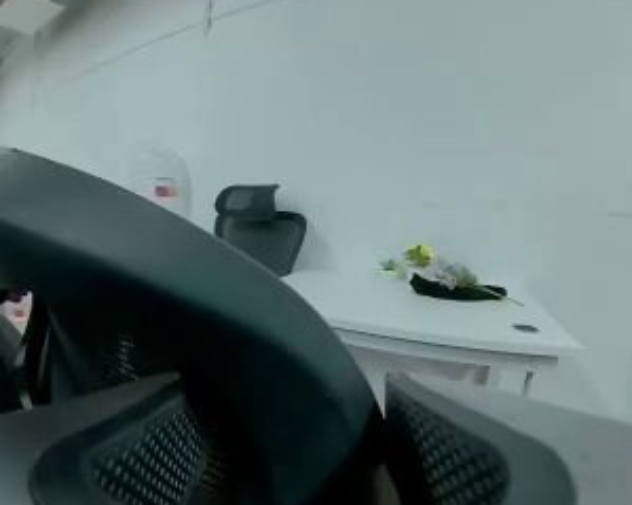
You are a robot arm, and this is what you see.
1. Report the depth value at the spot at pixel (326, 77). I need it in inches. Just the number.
57.4
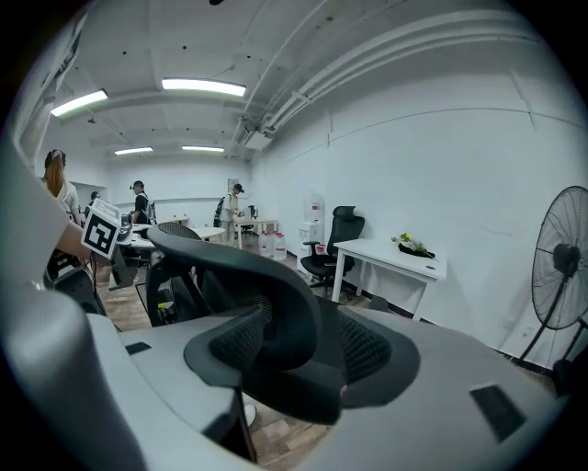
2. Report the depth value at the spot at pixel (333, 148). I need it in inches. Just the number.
81.6
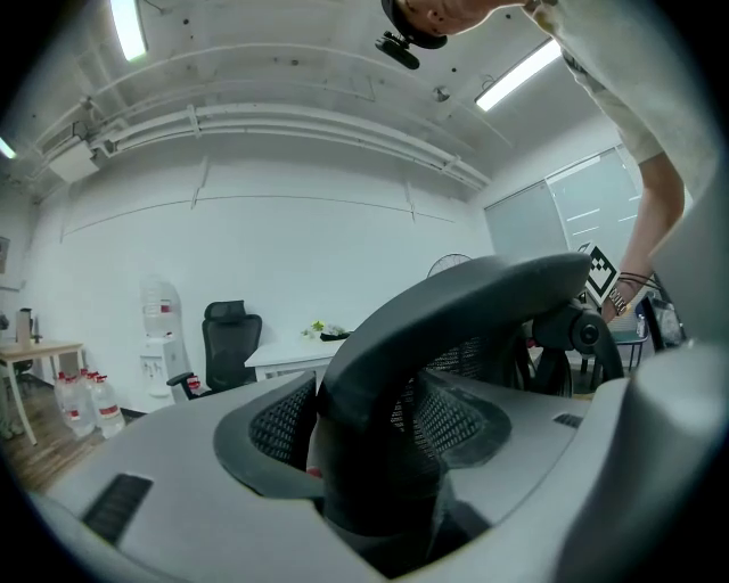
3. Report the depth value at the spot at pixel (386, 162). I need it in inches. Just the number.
96.0
